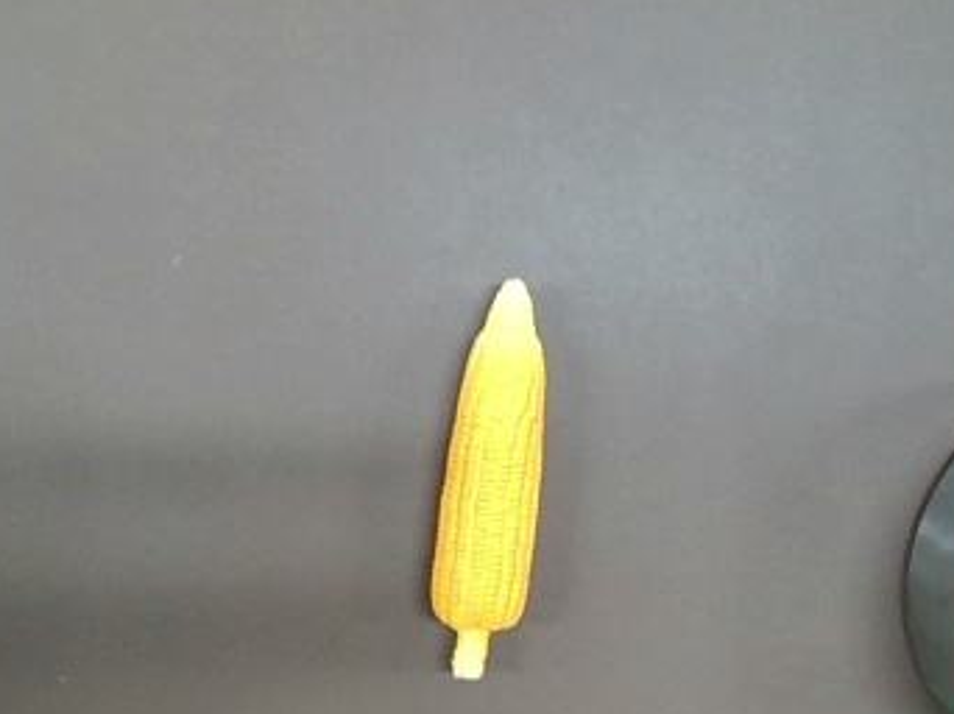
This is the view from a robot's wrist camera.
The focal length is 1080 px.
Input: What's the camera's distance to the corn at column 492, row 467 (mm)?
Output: 535 mm
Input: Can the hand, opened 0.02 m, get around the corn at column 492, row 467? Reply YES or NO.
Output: NO
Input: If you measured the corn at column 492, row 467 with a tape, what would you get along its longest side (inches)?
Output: 8.3 in
